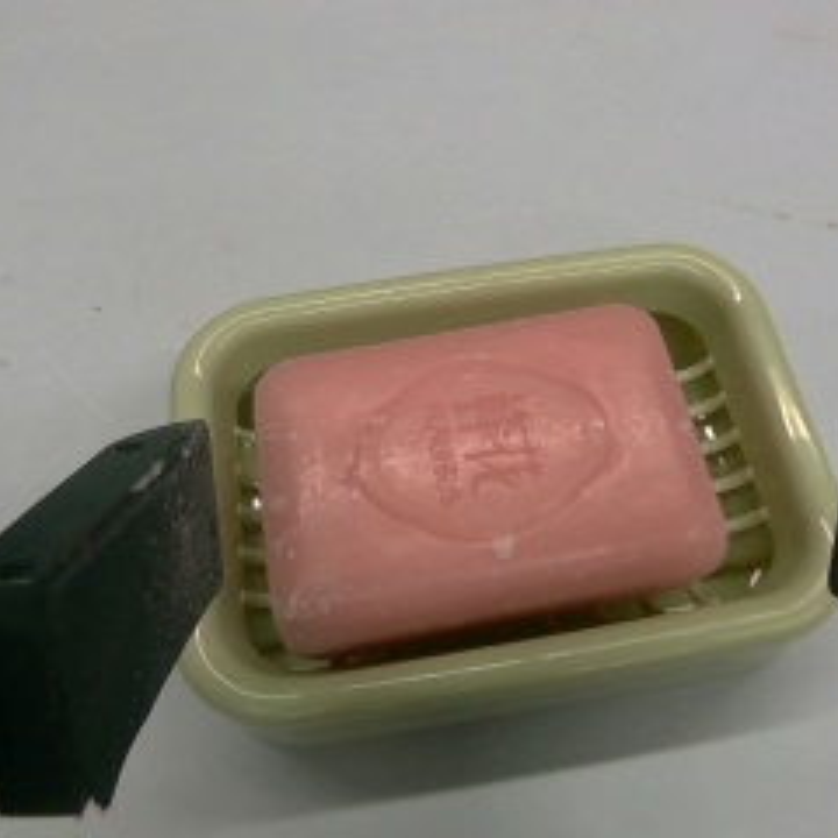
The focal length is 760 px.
Input: If this image were displayed normally, would the part of the soap dish located at (773,434) show up on the left or right half?
A. left B. right
Output: B
Input: Suppose the soap dish located at (773,434) moved straight down the image without any sideways drift. Would it end up in the right half of the frame?
A. no B. yes
Output: B
